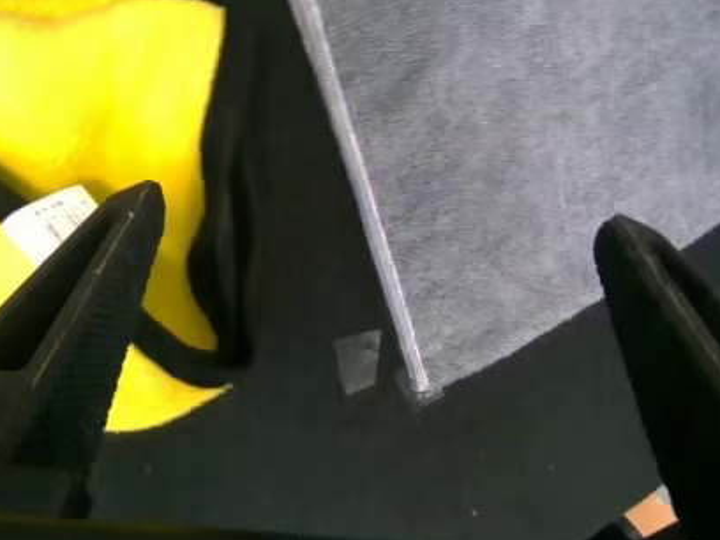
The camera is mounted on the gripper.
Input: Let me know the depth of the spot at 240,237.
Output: The depth is 8 in.
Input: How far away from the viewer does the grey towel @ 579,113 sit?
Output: Approximately 10 in.
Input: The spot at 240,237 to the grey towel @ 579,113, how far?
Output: Around 6 in, point to point.
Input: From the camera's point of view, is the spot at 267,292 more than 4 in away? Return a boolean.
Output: true
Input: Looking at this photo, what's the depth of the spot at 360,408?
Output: Somewhere near 10 in.
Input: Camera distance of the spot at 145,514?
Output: 9 in.
